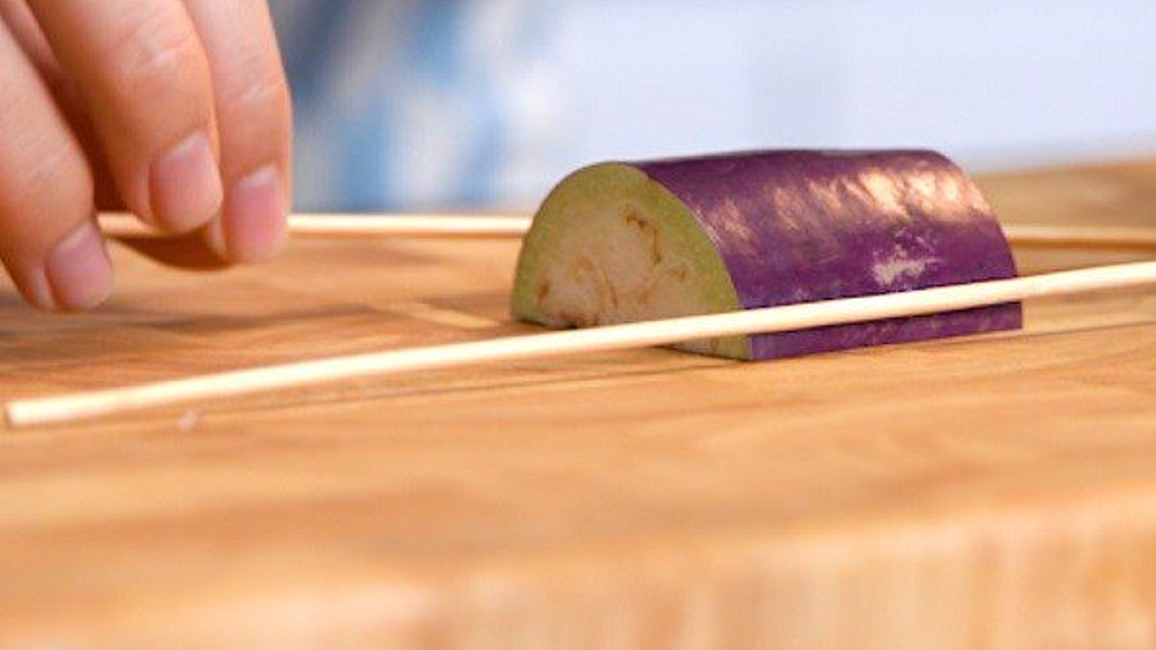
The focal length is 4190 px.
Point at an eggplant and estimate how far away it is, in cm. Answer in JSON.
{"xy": [764, 245], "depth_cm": 56.5}
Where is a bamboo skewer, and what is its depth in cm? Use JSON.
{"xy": [516, 227], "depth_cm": 61.7}
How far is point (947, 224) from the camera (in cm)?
58.2
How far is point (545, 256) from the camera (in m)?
0.583
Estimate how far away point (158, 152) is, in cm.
55.0
